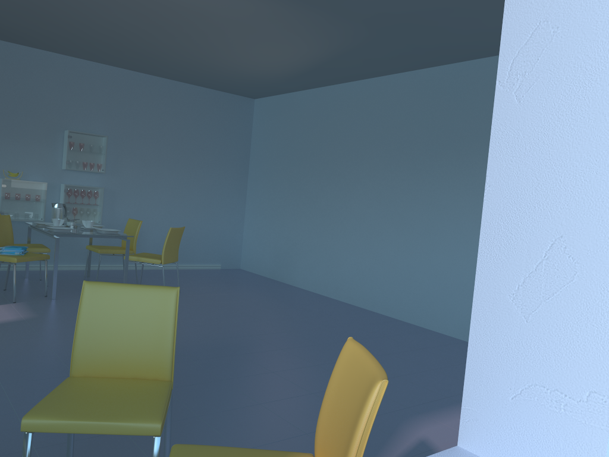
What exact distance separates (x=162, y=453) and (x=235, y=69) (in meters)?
4.78

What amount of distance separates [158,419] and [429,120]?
4236mm

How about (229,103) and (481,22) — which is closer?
(481,22)

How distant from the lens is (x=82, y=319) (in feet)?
6.15

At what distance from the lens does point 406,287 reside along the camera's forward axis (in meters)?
5.11

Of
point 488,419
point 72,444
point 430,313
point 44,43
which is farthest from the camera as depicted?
point 44,43

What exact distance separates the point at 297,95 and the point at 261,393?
4818 millimetres

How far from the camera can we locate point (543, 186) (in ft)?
2.29

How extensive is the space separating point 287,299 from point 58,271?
8.97 feet

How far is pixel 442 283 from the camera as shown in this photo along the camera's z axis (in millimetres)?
4755

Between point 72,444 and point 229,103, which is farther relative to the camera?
point 229,103

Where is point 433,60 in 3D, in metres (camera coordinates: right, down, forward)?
(1.21, -1.58, 4.97)

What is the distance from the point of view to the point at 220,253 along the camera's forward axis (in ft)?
24.9

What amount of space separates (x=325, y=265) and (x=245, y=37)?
2683 mm

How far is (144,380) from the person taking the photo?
1.88 meters

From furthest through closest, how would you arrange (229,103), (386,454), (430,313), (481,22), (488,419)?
(229,103) → (430,313) → (481,22) → (386,454) → (488,419)

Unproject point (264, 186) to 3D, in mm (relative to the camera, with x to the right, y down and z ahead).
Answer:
(-562, -586, 7377)

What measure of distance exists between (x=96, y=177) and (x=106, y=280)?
137 centimetres

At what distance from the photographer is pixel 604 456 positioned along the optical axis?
24.7 inches

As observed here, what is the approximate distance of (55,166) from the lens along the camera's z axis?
6.13m

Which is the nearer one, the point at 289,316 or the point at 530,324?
the point at 530,324

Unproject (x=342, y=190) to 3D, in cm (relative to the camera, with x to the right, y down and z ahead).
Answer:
(43, -43, 597)

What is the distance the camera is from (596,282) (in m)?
0.64
